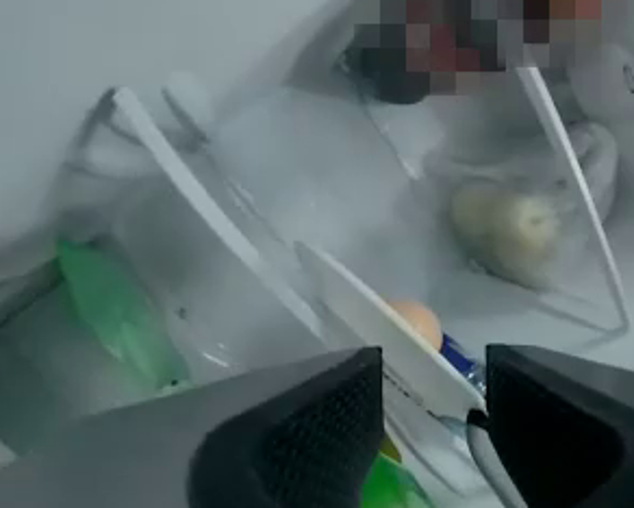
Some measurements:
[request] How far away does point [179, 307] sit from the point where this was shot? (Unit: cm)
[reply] ~40.8cm
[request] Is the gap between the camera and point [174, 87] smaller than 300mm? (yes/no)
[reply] Yes
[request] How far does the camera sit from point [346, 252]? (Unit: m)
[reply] ~0.450m
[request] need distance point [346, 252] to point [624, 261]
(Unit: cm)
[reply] ~36.9cm
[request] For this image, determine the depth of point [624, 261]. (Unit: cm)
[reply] ~29.2cm
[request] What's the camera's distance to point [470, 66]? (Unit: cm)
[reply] ~20.4cm
